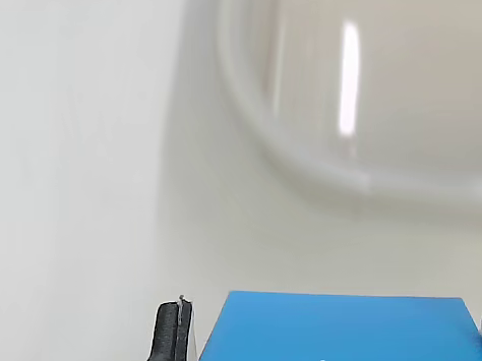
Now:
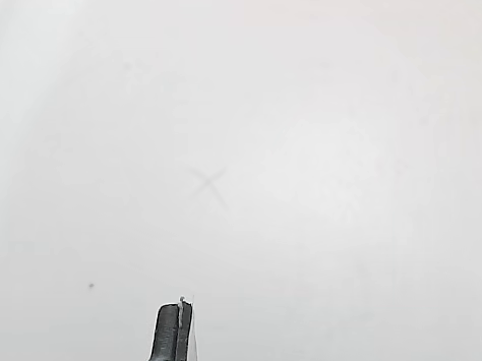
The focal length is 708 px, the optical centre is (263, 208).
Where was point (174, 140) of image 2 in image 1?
out of view
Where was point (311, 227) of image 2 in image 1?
out of view
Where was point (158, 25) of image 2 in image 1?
out of view
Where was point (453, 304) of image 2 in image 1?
out of view
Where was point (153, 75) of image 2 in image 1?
out of view
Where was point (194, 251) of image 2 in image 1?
out of view
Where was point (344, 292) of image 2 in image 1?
out of view
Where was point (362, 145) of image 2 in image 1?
out of view
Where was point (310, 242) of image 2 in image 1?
out of view
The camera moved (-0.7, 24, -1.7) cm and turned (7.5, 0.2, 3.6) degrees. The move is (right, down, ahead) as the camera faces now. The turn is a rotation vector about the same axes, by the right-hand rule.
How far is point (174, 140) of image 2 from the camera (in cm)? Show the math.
Same point in image 1: out of view, so can't triangulate
Depth ≈ 24.3 cm
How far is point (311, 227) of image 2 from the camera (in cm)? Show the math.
Same point in image 1: out of view, so can't triangulate
Depth ≈ 23.5 cm
